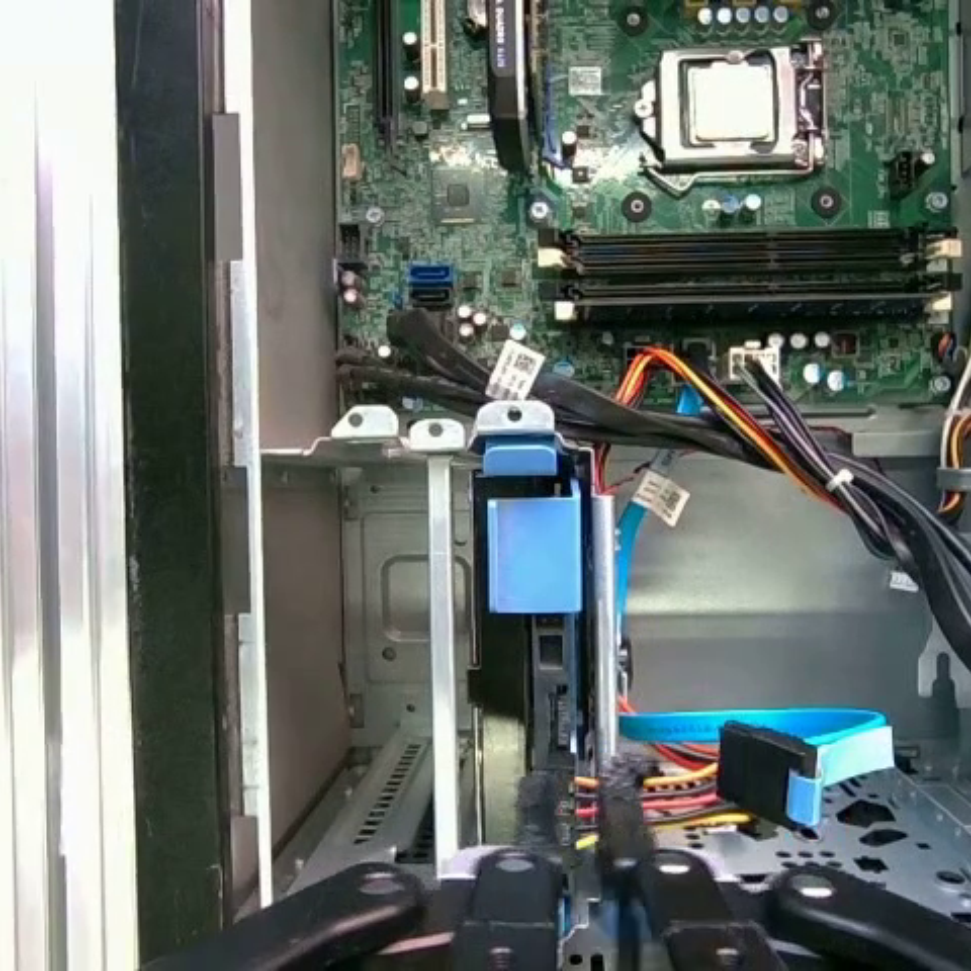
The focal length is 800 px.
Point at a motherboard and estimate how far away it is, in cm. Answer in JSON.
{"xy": [591, 181], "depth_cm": 31.9}
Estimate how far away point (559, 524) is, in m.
0.182
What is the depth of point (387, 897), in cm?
10.4
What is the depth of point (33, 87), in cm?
34.3
